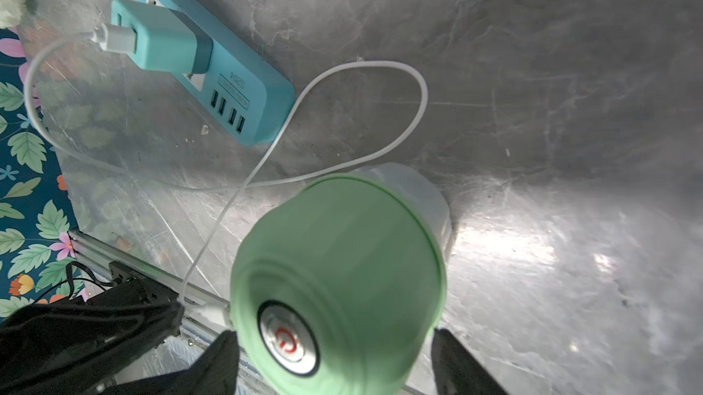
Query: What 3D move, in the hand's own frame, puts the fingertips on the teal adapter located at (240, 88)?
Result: 6.4 cm to the left, 6.2 cm up and 14.1 cm forward.
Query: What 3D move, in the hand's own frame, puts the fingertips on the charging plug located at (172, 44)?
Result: 10.2 cm to the left, 8.8 cm up and 13.3 cm forward.
